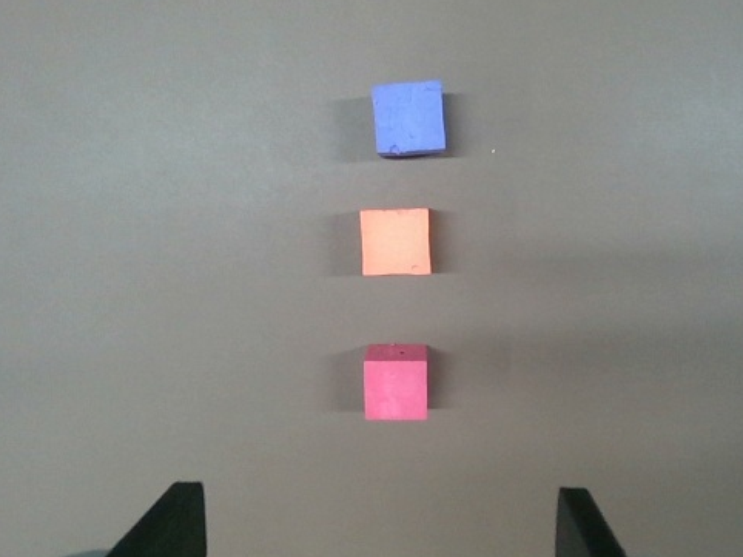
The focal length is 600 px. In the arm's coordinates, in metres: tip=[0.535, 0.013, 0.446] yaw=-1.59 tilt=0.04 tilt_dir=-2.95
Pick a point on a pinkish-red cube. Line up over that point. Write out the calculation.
Pinkish-red cube: pixel (398, 383)
Where the gripper would land: (406, 300)
Offset right in the image ≈ -0.009 m
Offset up in the image ≈ -0.073 m
Image right, in the arm's axes = (cos(yaw), sin(yaw)) = (cos(-1.59), sin(-1.59)) = (-0.019, -1.000)
Image up, in the arm's axes = (-sin(yaw), cos(yaw)) = (1.000, -0.019)
Move = offset right × image right + offset up × image up = -0.009 × (-0.019, -1.000) + (-0.073) × (1.000, -0.019) = (-0.073, 0.010) m
New position = tip + move = (0.535, 0.013) + (-0.073, 0.010) = (0.462, 0.023) m
Distance to move = √((-0.073)² + 0.010²) = 0.074 m
Lined up already (within 0.02 m)? 0.074 ≥ 0.02, so no
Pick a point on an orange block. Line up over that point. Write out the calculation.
Orange block: pixel (398, 243)
Where the gripper would land: (406, 300)
Offset right in the image ≈ -0.006 m
Offset up in the image ≈ 0.061 m
Image right, in the arm's axes = (cos(yaw), sin(yaw)) = (cos(-1.59), sin(-1.59)) = (-0.019, -1.000)
Image up, in the arm's axes = (-sin(yaw), cos(yaw)) = (1.000, -0.019)
Move = offset right × image right + offset up × image up = -0.006 × (-0.019, -1.000) + 0.061 × (1.000, -0.019) = (0.061, 0.005) m
New position = tip + move = (0.535, 0.013) + (0.061, 0.005) = (0.596, 0.018) m
Distance to move = √(0.061² + 0.005²) = 0.061 m
Lined up already (within 0.02 m)? 0.061 ≥ 0.02, so no
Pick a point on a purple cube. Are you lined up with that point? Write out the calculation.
Purple cube: pixel (407, 119)
Where the gripper would land: (406, 300)
Offset right in the image ≈ 0.005 m
Offset up in the image ≈ 0.170 m
Image right, in the arm's axes = (cos(yaw), sin(yaw)) = (cos(-1.59), sin(-1.59)) = (-0.019, -1.000)
Image up, in the arm's axes = (-sin(yaw), cos(yaw)) = (1.000, -0.019)
Move = offset right × image right + offset up × image up = 0.005 × (-0.019, -1.000) + 0.170 × (1.000, -0.019) = (0.170, -0.008) m
New position = tip + move = (0.535, 0.013) + (0.170, -0.008) = (0.705, 0.005) m
Distance to move = √(0.170² + (-0.008)²) = 0.170 m
Lined up (within 0.02 m)? 0.170 ≥ 0.02, so no
